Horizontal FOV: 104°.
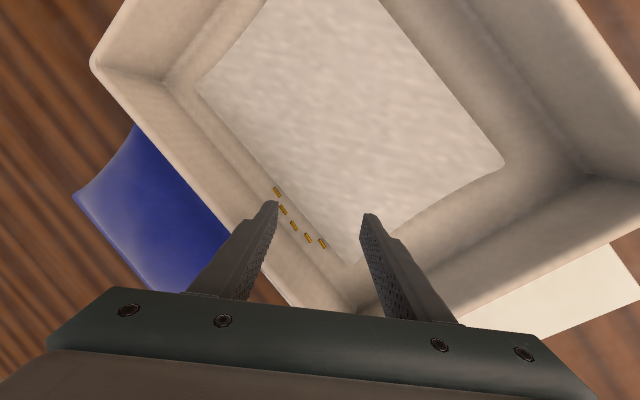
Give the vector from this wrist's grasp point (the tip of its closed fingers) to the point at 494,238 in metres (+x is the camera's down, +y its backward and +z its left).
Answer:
(0.019, -0.030, -0.164)

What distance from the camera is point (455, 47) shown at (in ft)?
0.718

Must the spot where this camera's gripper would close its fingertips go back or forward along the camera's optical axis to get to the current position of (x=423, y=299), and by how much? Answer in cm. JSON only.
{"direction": "back", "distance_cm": 10.3}

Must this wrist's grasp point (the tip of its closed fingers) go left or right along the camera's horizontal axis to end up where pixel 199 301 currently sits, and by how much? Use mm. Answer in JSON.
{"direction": "left", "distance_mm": 34}

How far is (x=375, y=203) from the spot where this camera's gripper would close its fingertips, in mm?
73

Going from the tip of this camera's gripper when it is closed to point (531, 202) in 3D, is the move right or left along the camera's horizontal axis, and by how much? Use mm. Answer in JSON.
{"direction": "right", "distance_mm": 197}

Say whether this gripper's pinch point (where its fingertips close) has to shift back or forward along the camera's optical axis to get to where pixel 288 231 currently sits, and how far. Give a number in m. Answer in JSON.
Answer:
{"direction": "forward", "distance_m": 0.081}

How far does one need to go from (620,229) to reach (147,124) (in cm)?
35.7

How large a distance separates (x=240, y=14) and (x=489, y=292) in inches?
13.01

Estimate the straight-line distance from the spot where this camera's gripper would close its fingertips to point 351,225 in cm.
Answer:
6.8

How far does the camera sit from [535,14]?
6.32 inches

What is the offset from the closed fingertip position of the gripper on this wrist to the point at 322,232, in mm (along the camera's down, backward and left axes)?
(19, -70, -3)

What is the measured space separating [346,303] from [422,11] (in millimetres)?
297

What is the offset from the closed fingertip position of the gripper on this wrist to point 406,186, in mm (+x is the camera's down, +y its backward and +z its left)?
(-30, -34, -83)

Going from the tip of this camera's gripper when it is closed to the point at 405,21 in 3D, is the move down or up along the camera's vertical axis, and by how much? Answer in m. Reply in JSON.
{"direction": "up", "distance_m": 0.174}

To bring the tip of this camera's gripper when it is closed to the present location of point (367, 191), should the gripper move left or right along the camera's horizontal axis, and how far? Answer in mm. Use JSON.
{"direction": "right", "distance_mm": 47}

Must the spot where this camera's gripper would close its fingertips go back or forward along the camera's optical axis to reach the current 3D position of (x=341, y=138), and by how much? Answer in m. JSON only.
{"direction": "forward", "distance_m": 0.035}

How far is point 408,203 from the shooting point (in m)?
0.246

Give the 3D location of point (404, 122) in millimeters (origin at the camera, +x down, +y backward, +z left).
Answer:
(-70, -227, -76)

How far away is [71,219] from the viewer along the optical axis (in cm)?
37.5
